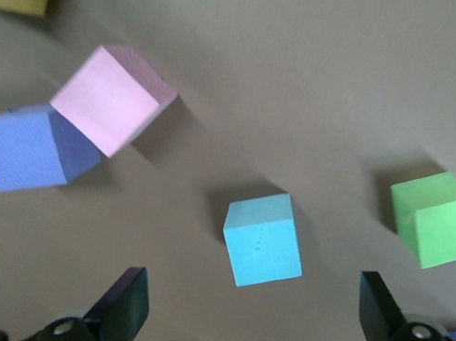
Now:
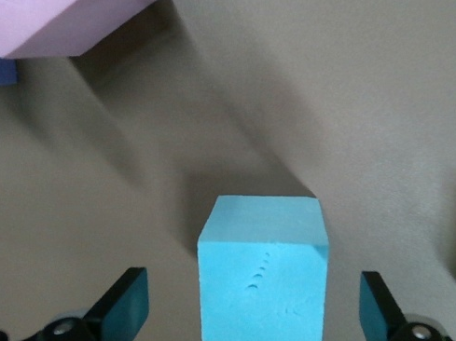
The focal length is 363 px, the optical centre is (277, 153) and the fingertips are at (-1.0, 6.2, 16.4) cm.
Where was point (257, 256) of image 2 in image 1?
[256, 231]
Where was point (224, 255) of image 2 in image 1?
[239, 235]
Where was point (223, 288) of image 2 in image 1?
[242, 253]
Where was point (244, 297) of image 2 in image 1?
[254, 256]
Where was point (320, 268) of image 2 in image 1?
[292, 231]
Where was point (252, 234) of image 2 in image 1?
[252, 220]
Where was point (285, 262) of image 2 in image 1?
[272, 232]
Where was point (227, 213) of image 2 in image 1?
[236, 212]
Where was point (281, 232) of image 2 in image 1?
[268, 216]
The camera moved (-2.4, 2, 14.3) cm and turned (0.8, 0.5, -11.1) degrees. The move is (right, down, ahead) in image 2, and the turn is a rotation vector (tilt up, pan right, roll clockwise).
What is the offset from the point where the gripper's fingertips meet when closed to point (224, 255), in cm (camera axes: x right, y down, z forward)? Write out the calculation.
Match in image 1: (239, 235)
Lens distortion: small
With the camera's turn undone = (239, 235) rotated by (-0.8, -0.5, 11.1) degrees = (220, 231)
Disparity in y = 231 - 255 = -24 px
Pixels from centre = 231 - 153 = 78 px
Depth = (focal length * move down - pixels from centre * move ahead) / disparity = (363 * 2 - 78 * 14.3) / (-24) = (726 - 1115.4) / (-24) = -389.4 / (-24) = 16.2 cm
Right of the camera = (x - centre x) * depth / focal length = (224 - 277) * 16.2 / 363 = -2.4 cm
Down from the camera = (y - centre y) * depth / focal length = (255 - 153) * 16.2 / 363 = 4.6 cm
Offset = (right, down, depth) - fingertips = (-2.4, 4.6, 16.2) - (-1.0, 6.2, 16.4) = (-1.4, -1.6, -0.2) cm
Would the fingertips close on that exact spot? maybe
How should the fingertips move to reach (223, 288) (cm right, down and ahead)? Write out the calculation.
Match in image 1: (242, 253)
Lens distortion: small
With the camera's turn undone = (242, 253) rotated by (-0.8, -0.5, 11.1) degrees = (219, 250)
Disparity in y = 250 - 288 = -38 px
Pixels from centre = 250 - 153 = 97 px
Depth = (focal length * move down - pixels from centre * move ahead) / disparity = (363 * 2 - 97 * 14.3) / (-38) = (726 - 1387.1) / (-38) = -661.1 / (-38) = 17.4 cm
Right of the camera = (x - centre x) * depth / focal length = (223 - 277) * 17.4 / 363 = -2.6 cm
Down from the camera = (y - centre y) * depth / focal length = (288 - 153) * 17.4 / 363 = 6.5 cm
Offset = (right, down, depth) - fingertips = (-2.6, 6.5, 17.4) - (-1.0, 6.2, 16.4) = (-1.6, 0.3, 1.0) cm
Would the fingertips close on that exact spot? maybe
